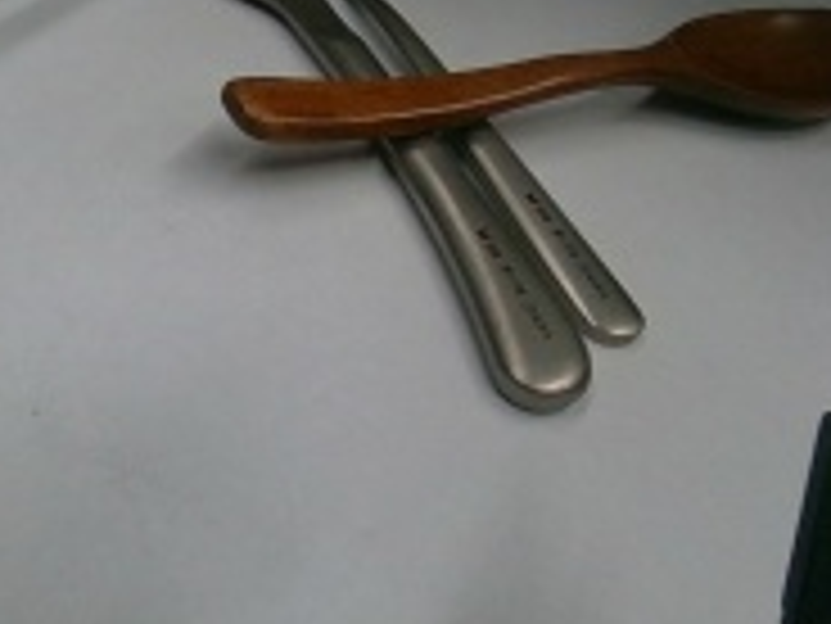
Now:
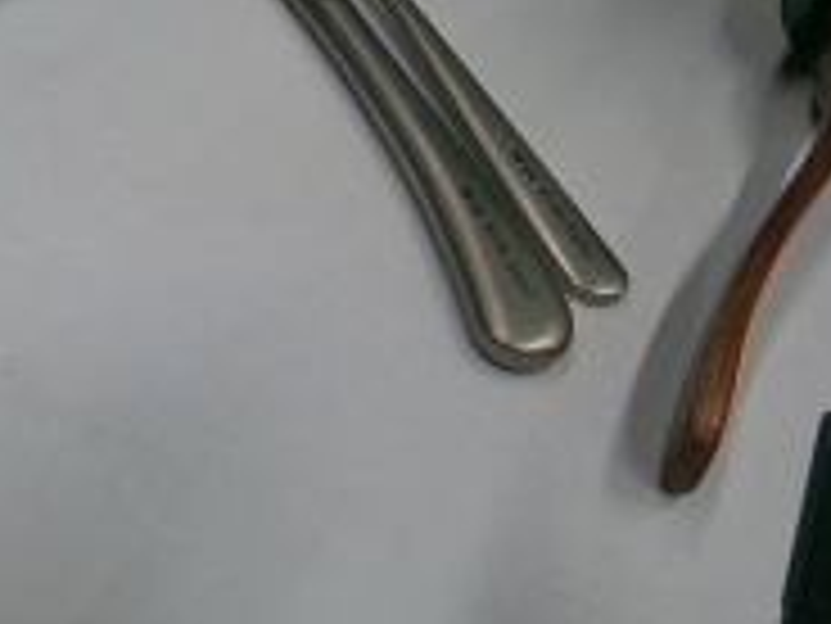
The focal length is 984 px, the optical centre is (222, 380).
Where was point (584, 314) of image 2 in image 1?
[601, 354]
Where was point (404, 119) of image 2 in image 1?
[419, 160]
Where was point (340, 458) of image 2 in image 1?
[364, 500]
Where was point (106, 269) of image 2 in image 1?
[128, 309]
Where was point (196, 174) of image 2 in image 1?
[215, 214]
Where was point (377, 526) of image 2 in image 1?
[401, 568]
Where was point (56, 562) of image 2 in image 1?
[83, 605]
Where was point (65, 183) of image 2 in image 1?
[86, 222]
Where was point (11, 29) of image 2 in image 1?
[30, 69]
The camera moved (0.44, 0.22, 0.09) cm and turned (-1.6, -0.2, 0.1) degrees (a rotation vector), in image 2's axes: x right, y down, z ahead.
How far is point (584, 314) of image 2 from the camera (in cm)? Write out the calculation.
Same point in image 1: (601, 354)
Lens distortion: small
Without the rotation = (601, 354) rotated by (1.6, 0.2, -0.1) degrees = (605, 326)
Disparity in x = 605 - 584 = 21 px
Pixels from centre = 605 - 222 = 383 px
Depth = (focal length * move right - pixels from centre * move ahead) / disparity = (984 * 0.44 - 383 * 0.09) / 21 = (432.96 - 34.47) / 21 = 398.49 / 21 = 19.0 cm
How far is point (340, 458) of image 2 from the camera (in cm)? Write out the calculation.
Same point in image 1: (364, 500)
Lens distortion: small
Without the rotation = (364, 500) rotated by (1.6, 0.2, -0.1) degrees = (367, 472)
Disparity in x = 367 - 340 = 27 px
Pixels from centre = 367 - 222 = 145 px
Depth = (focal length * move right - pixels from centre * move ahead) / disparity = (984 * 0.44 - 145 * 0.09) / 27 = (432.96 - 13.05) / 27 = 419.91 / 27 = 15.6 cm
